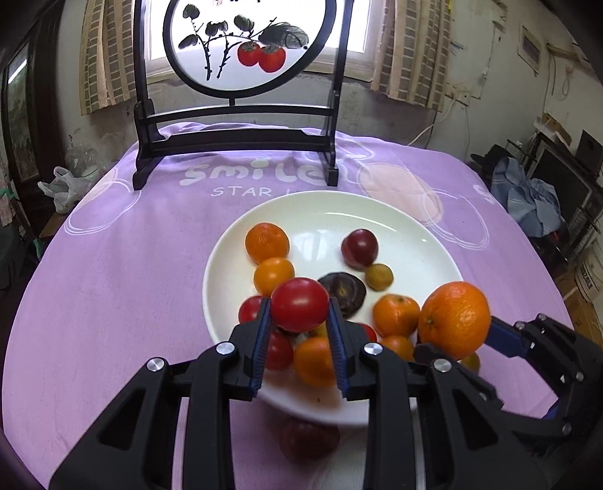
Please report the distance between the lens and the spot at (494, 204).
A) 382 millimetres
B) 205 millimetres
A
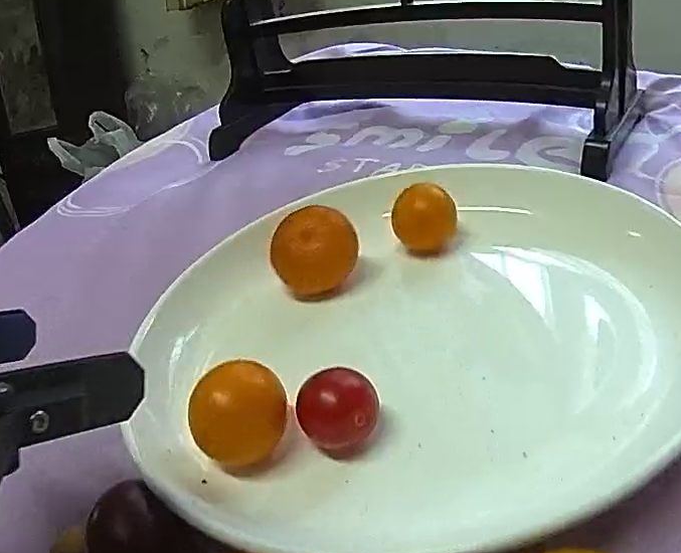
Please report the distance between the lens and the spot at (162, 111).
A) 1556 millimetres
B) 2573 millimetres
A
